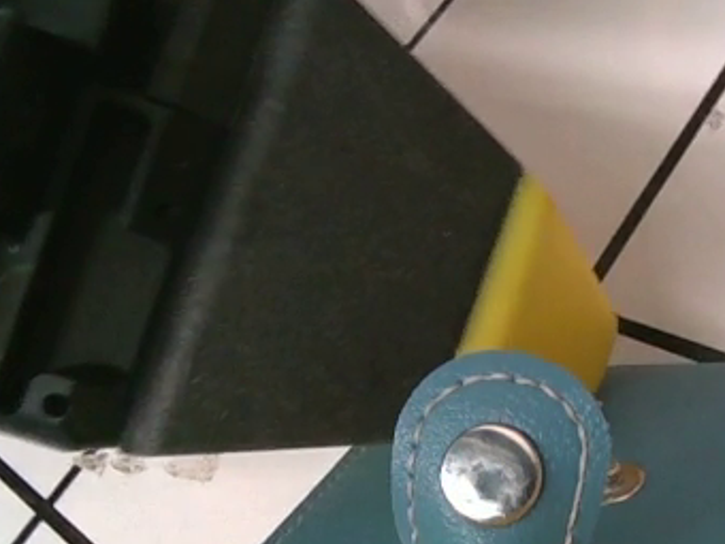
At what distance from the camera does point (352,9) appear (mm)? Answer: 102
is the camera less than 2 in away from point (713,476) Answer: No.
